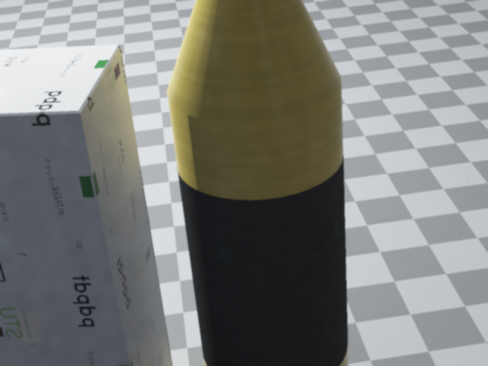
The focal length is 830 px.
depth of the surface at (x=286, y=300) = 37.4 centimeters
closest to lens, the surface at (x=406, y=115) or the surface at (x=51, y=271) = the surface at (x=51, y=271)
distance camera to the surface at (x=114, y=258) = 33.8 centimeters
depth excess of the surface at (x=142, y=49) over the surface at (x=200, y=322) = 53.6 centimeters
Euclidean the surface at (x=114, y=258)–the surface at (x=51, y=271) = 2.6 centimeters
